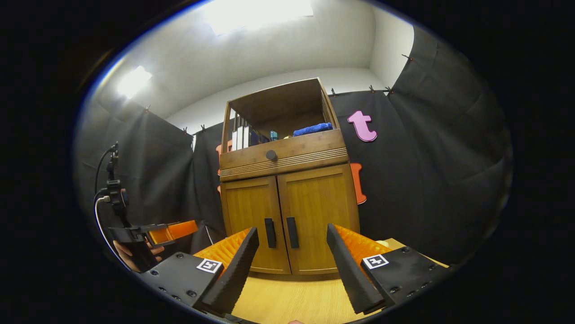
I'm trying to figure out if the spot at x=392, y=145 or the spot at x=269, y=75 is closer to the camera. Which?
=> Should be the spot at x=392, y=145.
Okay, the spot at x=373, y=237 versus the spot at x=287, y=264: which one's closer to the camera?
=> I'd say the spot at x=287, y=264.
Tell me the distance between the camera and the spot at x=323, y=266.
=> Close to 44.4 cm.
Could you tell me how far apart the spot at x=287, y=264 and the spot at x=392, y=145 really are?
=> They're about 114.5 cm apart.
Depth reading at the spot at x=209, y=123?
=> It's roughly 194.6 cm from the lens.
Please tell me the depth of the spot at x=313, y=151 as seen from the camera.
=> The depth is 56.2 cm.
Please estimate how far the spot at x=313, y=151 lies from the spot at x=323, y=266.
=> 54.8 cm or so.
